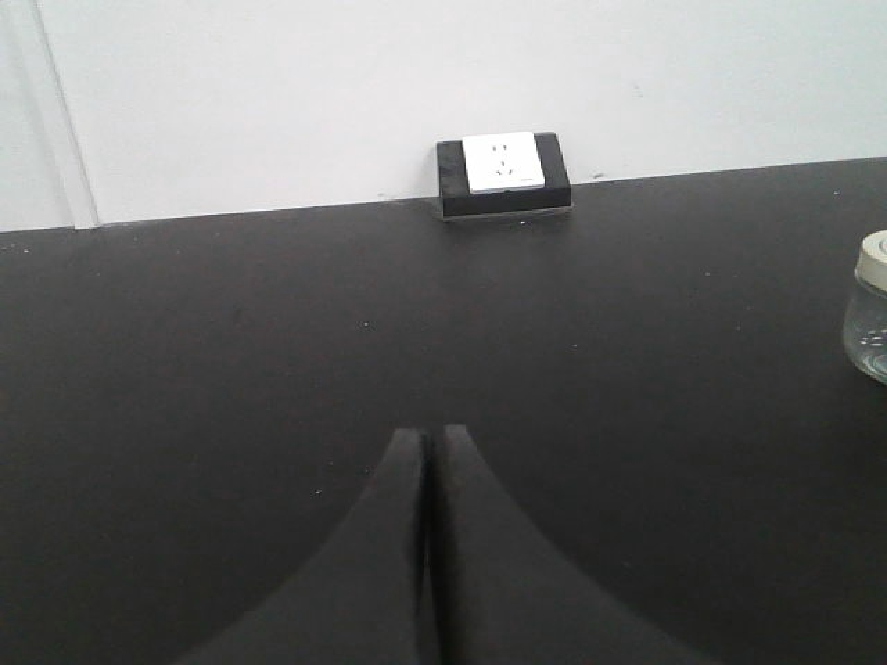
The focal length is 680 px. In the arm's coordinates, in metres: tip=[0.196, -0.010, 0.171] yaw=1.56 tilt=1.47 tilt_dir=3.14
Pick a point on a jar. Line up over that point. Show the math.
Jar: pixel (864, 347)
Where the gripper would land: below the picture
Gap right in the picture ~ 0.259 m
Gap up in the picture ~ 0.258 m
Picture right, in the arm's axes = (cos(yaw), sin(yaw)) = (cos(1.56), sin(1.56)) = (0.011, 1.000)
Picture up, in the arm's axes = (-sin(yaw), cos(yaw)) = (-1.000, 0.011)
Move = gap right * picture right + gap up * picture up = 0.259 * (0.011, 1.000) + 0.258 * (-1.000, 0.011) = (-0.255, 0.262) m
Goal = tip + move = (0.196, -0.010) + (-0.255, 0.262) = (-0.059, 0.252) m
Distance to move = sqrt((-0.255)**2 + 0.262**2) = 0.366 m
Lined up before moving (within 0.02 m)? 0.366 >= 0.02, so no
